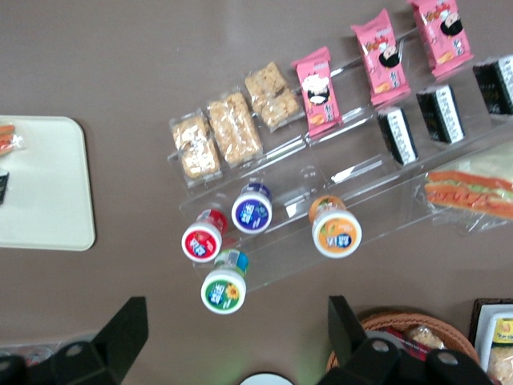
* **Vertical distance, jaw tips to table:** 43 cm.
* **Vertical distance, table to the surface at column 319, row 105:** 6 cm.
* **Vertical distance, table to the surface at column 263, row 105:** 4 cm.
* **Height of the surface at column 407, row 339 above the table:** 6 cm.
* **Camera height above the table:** 57 cm.
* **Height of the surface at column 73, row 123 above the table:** 0 cm.
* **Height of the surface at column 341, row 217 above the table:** 23 cm.
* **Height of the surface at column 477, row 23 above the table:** 0 cm.
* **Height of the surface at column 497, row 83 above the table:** 13 cm.
